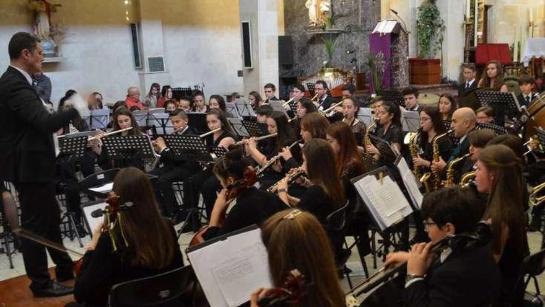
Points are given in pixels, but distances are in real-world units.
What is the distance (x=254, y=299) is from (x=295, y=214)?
40 cm

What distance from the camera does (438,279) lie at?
2.42 metres

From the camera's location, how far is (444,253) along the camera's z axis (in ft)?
8.34

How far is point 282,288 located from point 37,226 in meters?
2.71

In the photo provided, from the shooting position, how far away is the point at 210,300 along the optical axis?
2.65 m

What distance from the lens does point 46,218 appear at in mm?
3926

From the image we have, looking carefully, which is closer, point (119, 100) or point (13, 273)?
point (13, 273)

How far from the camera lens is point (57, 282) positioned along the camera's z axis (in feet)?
13.7

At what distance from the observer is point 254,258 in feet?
9.24

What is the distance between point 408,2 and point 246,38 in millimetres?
4155

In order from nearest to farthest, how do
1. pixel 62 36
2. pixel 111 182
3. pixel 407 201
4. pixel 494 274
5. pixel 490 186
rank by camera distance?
pixel 494 274
pixel 490 186
pixel 407 201
pixel 111 182
pixel 62 36

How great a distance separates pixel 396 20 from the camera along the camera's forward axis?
1375cm

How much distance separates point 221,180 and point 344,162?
1276 mm

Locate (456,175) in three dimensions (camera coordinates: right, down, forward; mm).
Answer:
(1751, 206, 5227)

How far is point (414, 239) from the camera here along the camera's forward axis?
525cm

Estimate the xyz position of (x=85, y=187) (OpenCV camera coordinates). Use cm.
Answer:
(-179, 33, 526)

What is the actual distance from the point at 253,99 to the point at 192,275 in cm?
769

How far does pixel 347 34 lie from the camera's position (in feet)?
55.7

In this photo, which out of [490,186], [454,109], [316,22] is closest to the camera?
[490,186]

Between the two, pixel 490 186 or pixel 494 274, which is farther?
pixel 490 186

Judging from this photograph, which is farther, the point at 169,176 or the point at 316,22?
the point at 316,22

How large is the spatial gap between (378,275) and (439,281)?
278mm

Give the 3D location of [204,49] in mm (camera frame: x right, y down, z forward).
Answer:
(-1991, -3027, 16000)
